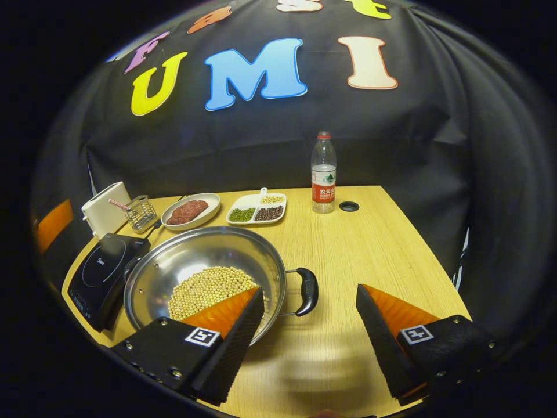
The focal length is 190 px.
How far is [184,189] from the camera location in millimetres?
738

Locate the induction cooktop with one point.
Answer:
[103,273]

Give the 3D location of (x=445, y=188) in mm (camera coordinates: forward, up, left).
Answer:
(461, 91, -583)

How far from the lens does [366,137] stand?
1.651ft

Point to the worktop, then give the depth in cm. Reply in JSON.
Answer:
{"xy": [376, 255], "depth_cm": 30.6}

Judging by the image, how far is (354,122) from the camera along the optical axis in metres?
0.49

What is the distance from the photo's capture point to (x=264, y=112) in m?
0.54

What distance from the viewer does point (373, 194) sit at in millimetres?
533

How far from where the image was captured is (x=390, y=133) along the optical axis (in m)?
0.47

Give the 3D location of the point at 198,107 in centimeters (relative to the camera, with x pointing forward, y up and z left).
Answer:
(54.9, 41.9, 31.3)

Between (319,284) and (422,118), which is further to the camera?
(422,118)

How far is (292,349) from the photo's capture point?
0.584 feet

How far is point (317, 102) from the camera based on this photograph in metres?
0.49

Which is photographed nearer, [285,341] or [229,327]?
[229,327]

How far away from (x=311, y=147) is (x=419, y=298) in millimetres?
547

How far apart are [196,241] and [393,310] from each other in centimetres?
36.0

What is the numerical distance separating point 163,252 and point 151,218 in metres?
0.31

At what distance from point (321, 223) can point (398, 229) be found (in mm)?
187

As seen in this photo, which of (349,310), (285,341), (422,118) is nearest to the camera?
(285,341)
